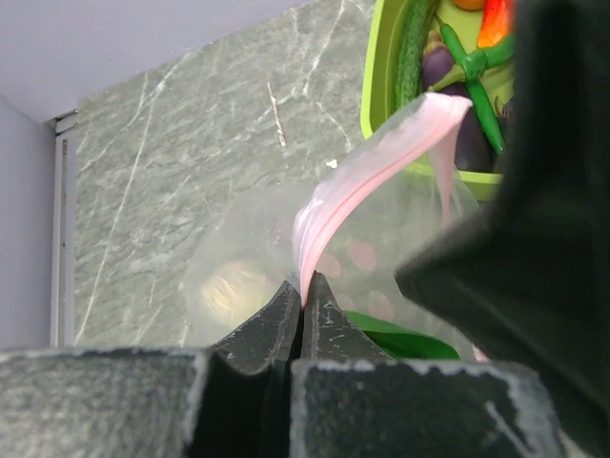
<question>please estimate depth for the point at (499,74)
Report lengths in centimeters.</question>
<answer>The point at (499,74) sits about 41.7 centimeters away.</answer>
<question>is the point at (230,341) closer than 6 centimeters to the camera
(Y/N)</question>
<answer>N</answer>
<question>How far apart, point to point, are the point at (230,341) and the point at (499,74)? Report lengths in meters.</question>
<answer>roughly 0.438 meters</answer>
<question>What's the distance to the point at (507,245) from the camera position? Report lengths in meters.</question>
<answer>Its depth is about 0.090 meters.</answer>
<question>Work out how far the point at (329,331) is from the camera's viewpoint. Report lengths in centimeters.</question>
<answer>Maybe 8.9 centimeters.</answer>
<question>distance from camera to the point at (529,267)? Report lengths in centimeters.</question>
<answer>Somewhere near 8.8 centimeters.</answer>
